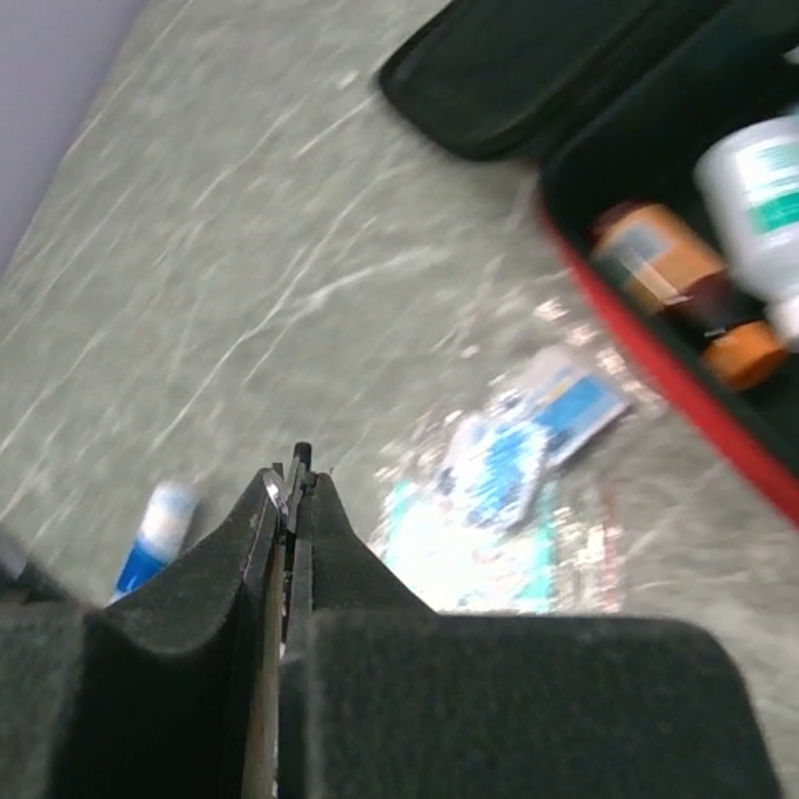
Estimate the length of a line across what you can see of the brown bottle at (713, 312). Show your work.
Physical size ≈ 10.2 cm
Edges: (607, 213), (775, 370)
Size in the image = √((775 − 607)² + (370 − 213)²) = 230 px
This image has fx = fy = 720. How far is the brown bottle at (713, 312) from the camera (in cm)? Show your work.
Distance = focal length × physical size ÷ size in the image = 720 × 10.2 ÷ 230 = 31.9 cm
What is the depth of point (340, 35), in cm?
56.9
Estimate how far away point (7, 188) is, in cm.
73.4
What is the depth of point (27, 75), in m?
0.719
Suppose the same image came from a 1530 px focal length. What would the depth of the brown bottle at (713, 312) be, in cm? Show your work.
Distance = focal length × physical size ÷ size in the image = 1530 × 10.2 ÷ 230 = 67.9 cm
